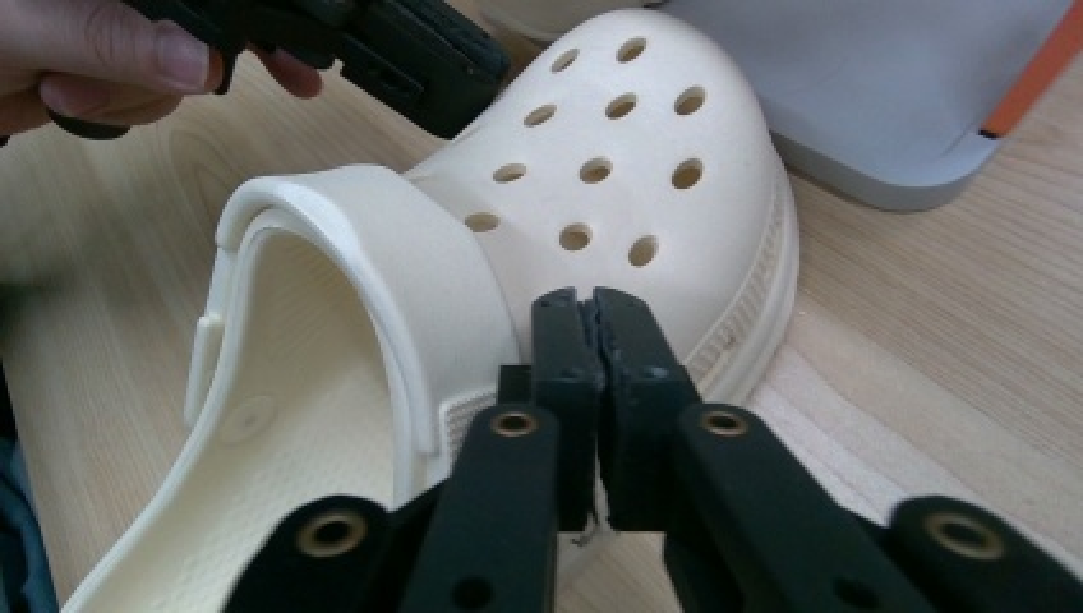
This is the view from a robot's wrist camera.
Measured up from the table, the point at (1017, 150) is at 0.0 centimetres.
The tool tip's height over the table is 6.7 centimetres.
